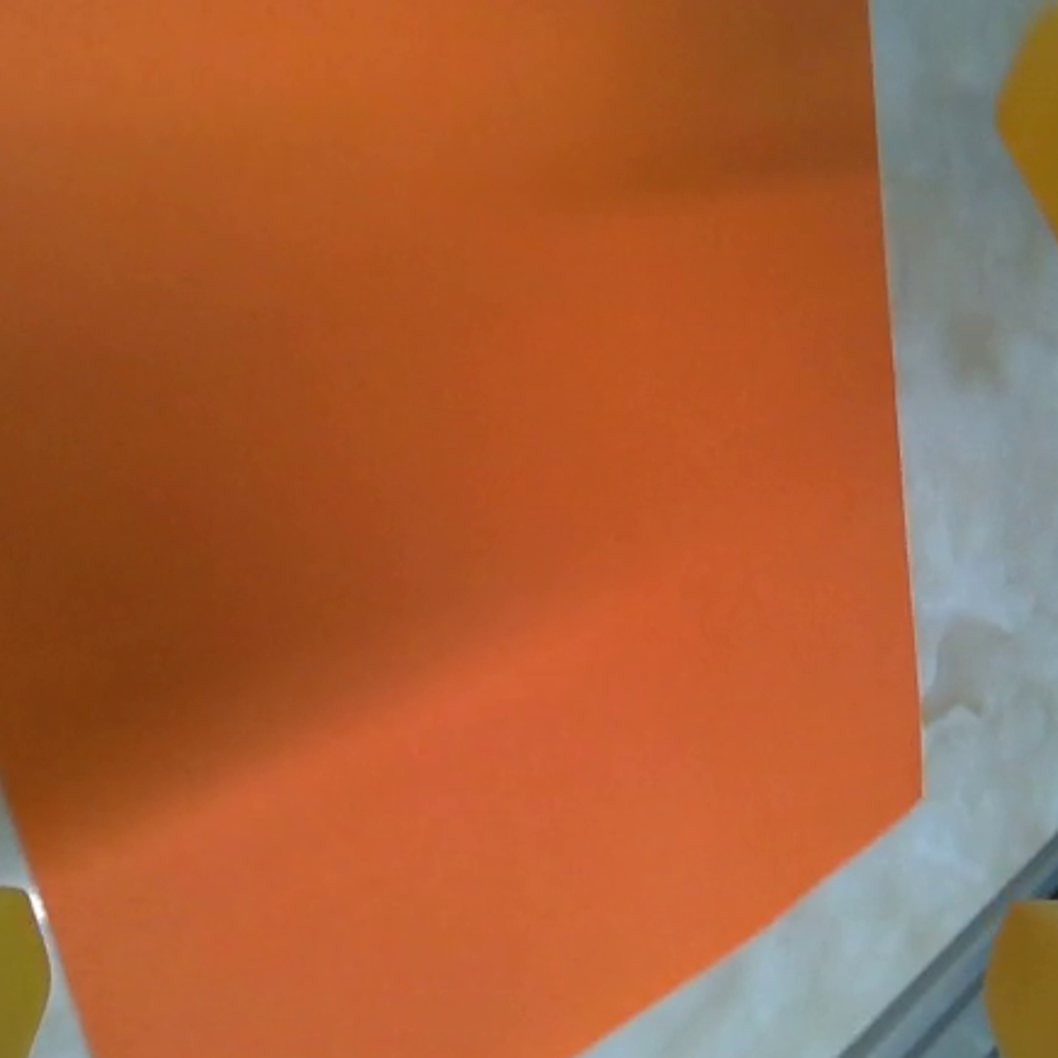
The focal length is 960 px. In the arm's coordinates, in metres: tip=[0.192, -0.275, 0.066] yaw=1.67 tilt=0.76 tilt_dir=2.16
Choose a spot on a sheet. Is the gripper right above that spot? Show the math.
Sheet: pixel (404, 560)
Spot straight below the gripper: (274, 797)
Offset right in the picture ~ 0.021 m
Offset up in the picture ~ 0.033 m
Picture right, in the arm's axes = (cos(yaw), sin(yaw)) = (cos(1.67), sin(1.67)) = (-0.099, 0.995)
Picture up, in the arm's axes = (-sin(yaw), cos(yaw)) = (-0.995, -0.099)
Move = offset right * picture right + offset up * picture up = 0.021 * (-0.099, 0.995) + 0.033 * (-0.995, -0.099) = (-0.035, 0.018) m
Goal = tip + move = (0.192, -0.275) + (-0.035, 0.018) = (0.157, -0.257) m
Distance to move = sqrt((-0.035)**2 + 0.018**2) = 0.039 m
Lined up (within 0.02 m)? 0.039 >= 0.02, so no
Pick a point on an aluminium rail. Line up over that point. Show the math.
Aluminium rail: pixel (925, 1047)
Spot straight below the gripper: (274, 797)
Offset right in the picture ~ 0.181 m
Offset up in the picture ~ -0.106 m
Picture right, in the arm's axes = (cos(yaw), sin(yaw)) = (cos(1.67), sin(1.67)) = (-0.099, 0.995)
Picture up, in the arm's axes = (-sin(yaw), cos(yaw)) = (-0.995, -0.099)
Move = offset right * picture right + offset up * picture up = 0.181 * (-0.099, 0.995) + (-0.106) * (-0.995, -0.099) = (0.088, 0.191) m
Goal = tip + move = (0.192, -0.275) + (0.088, 0.191) = (0.280, -0.084) m
Distance to move = sqrt(0.088**2 + 0.191**2) = 0.210 m
Lined up before the move (within 0.02 m)? 0.210 >= 0.02, so no
